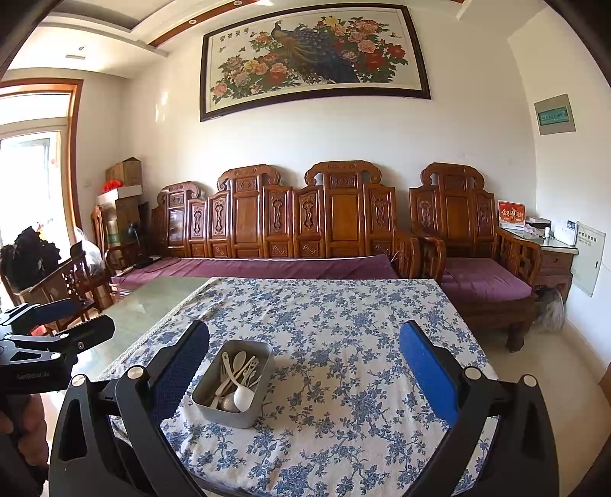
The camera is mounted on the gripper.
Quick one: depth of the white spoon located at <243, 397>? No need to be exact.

38 cm

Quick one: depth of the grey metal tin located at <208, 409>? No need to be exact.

33 cm

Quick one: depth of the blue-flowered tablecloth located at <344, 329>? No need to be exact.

63 cm

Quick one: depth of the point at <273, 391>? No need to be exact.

43 cm

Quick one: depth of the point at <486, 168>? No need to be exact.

128 cm

